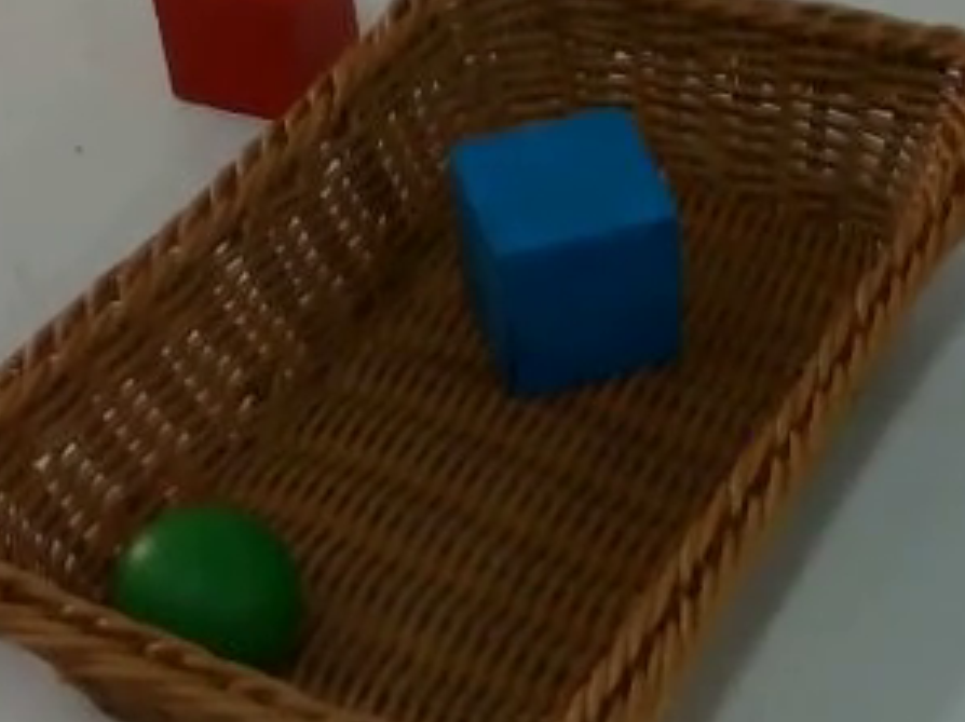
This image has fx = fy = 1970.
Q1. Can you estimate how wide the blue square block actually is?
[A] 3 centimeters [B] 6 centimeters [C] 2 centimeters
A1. B

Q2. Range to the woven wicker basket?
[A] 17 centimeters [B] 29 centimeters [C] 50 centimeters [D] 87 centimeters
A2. C

